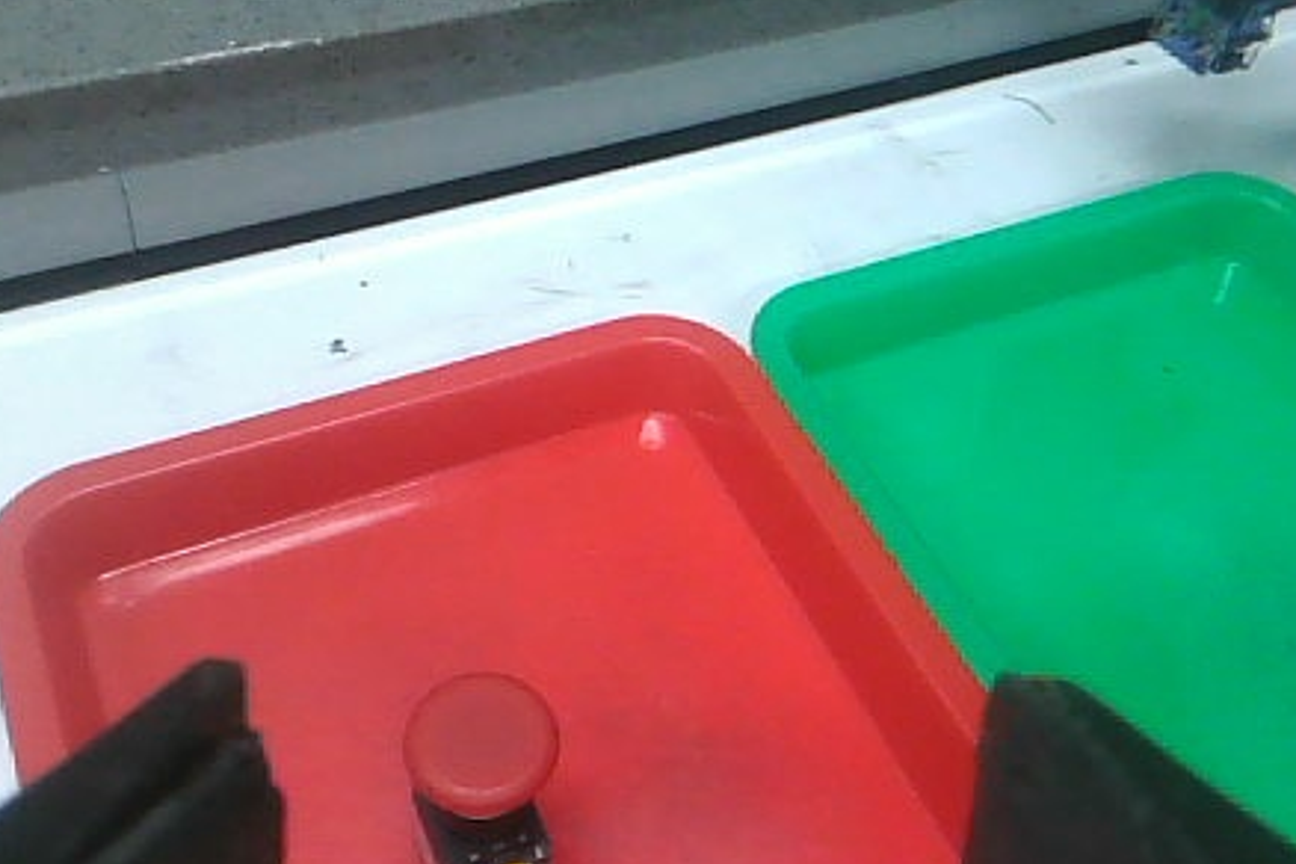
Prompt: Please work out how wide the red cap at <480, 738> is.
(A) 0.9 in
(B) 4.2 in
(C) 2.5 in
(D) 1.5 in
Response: (D) 1.5 in

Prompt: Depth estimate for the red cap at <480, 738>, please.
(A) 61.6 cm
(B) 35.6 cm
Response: (B) 35.6 cm

